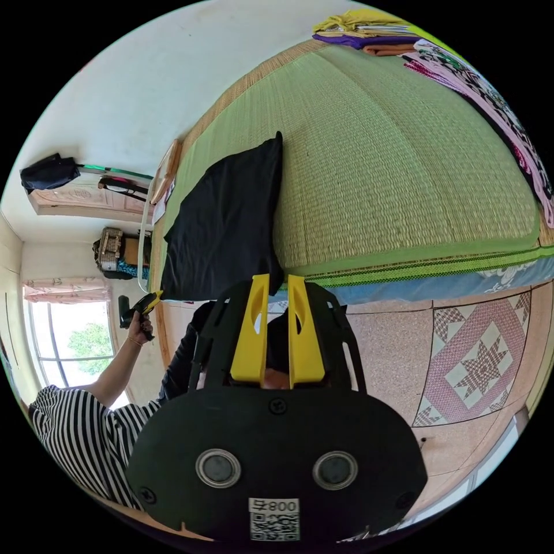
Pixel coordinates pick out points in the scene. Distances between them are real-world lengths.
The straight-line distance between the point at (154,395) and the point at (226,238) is 387.0 cm.
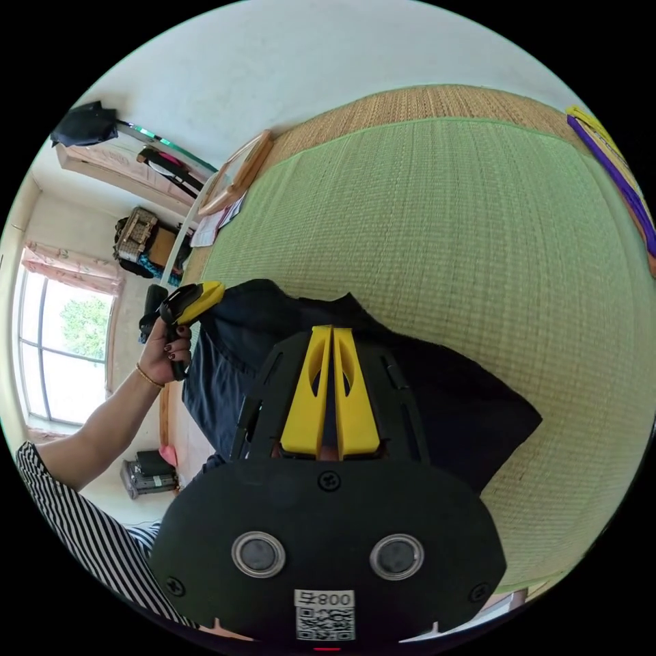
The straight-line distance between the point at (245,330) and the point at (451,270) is 35.3 cm.
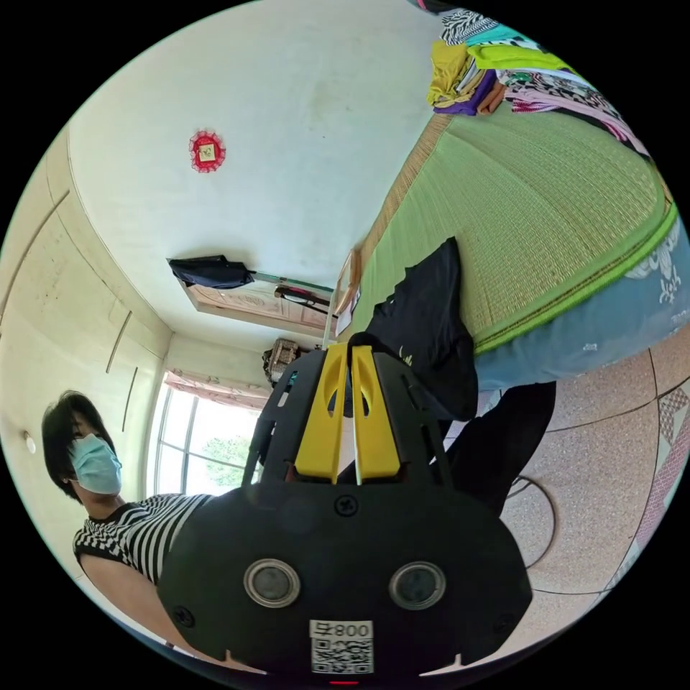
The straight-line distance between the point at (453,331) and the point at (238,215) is 155.0 cm.
